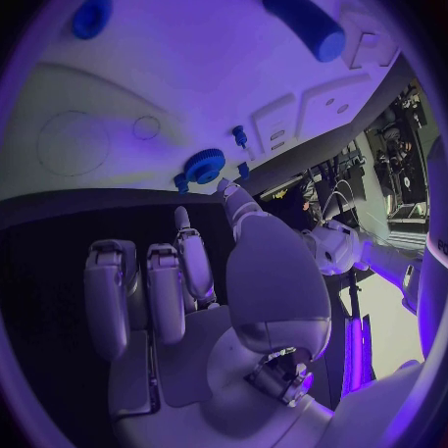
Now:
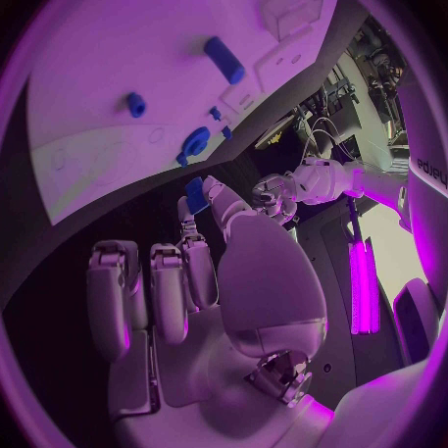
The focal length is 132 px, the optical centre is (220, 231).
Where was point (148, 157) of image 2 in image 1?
[132, 160]
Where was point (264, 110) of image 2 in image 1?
[286, 160]
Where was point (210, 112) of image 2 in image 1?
[233, 131]
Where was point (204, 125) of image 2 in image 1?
[220, 149]
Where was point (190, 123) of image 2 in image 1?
[203, 134]
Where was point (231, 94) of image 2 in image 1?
[266, 118]
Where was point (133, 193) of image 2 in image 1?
[111, 202]
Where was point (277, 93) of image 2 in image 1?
[306, 145]
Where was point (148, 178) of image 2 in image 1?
[133, 191]
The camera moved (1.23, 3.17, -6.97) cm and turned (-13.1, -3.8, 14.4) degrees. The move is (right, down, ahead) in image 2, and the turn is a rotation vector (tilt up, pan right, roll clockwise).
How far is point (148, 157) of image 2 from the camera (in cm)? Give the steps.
In image 1: (132, 160)
Lens distortion: too large to triangulate
Depth by eye ≈ 17.1 cm
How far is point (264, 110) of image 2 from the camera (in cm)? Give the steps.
In image 1: (286, 160)
Lens distortion: too large to triangulate
Depth by eye ≈ 32.3 cm
